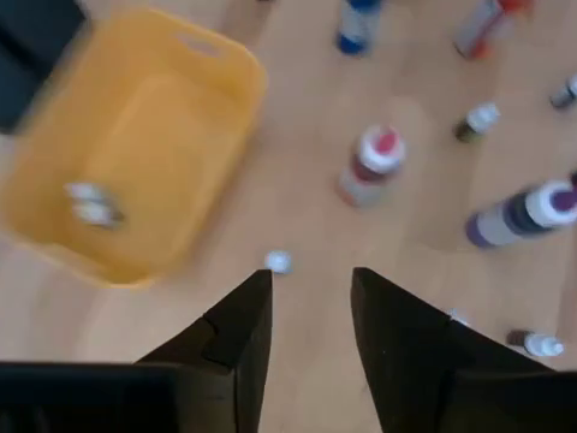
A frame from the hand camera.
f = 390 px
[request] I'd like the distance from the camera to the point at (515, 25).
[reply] 400mm
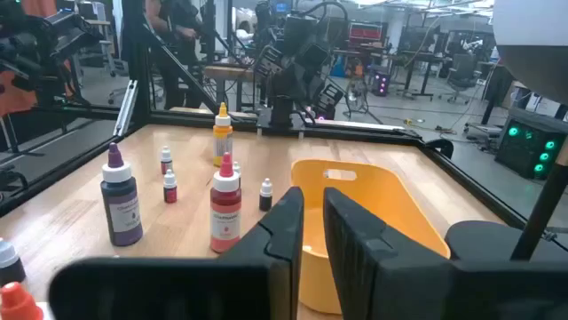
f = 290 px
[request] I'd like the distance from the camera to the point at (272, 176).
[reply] 532mm
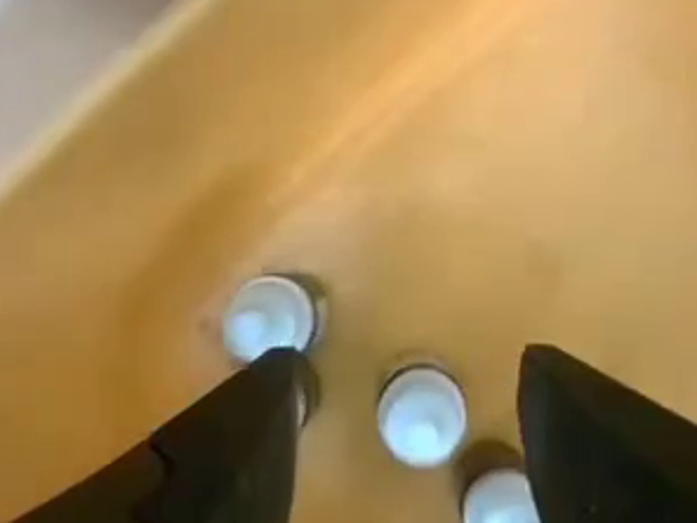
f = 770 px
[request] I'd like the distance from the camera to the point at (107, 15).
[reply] 190mm
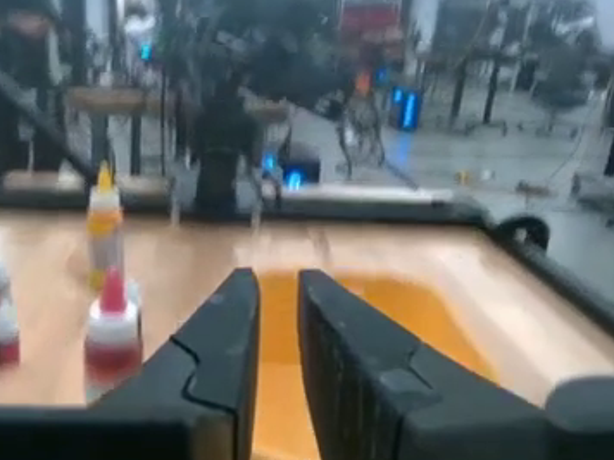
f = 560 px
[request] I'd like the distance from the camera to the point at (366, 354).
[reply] 74mm
